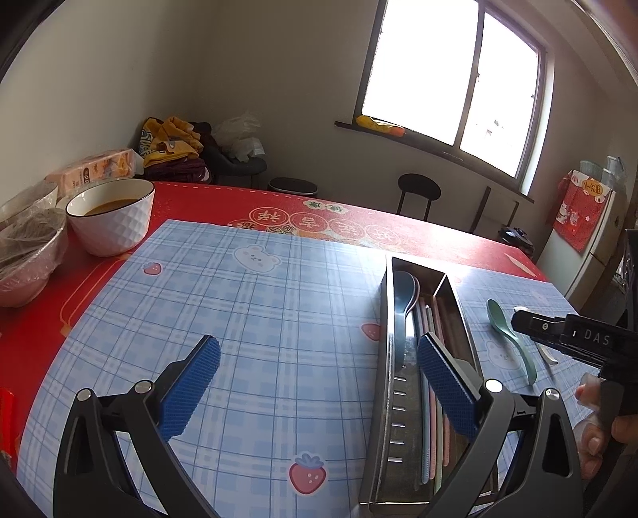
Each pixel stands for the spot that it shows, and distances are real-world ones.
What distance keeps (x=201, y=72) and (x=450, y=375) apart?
143.5 cm

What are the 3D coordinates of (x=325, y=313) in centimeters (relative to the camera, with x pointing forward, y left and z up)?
(25.9, -0.9, -5.2)

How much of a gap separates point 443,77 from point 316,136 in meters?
0.921

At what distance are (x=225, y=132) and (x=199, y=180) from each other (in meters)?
0.346

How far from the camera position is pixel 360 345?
9.01 inches

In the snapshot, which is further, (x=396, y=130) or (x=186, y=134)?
(x=396, y=130)

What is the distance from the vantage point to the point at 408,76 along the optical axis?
1.028m

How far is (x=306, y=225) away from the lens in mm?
436

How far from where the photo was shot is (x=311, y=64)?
90.6 cm

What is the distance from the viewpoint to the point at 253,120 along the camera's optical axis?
89.5cm

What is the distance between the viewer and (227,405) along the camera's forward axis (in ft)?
0.500

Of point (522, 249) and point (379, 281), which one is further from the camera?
point (522, 249)

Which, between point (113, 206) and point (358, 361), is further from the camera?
point (113, 206)

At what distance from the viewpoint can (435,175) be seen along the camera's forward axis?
123.1 cm

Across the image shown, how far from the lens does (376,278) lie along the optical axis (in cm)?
33.2

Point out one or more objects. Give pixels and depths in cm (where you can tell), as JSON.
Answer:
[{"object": "wrapped bowl", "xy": [28, 248]}, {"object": "white bowl", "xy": [111, 219], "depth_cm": 21.4}]

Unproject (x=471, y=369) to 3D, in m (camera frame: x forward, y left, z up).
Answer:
(0.075, -0.060, -0.041)

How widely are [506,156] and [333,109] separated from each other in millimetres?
1329
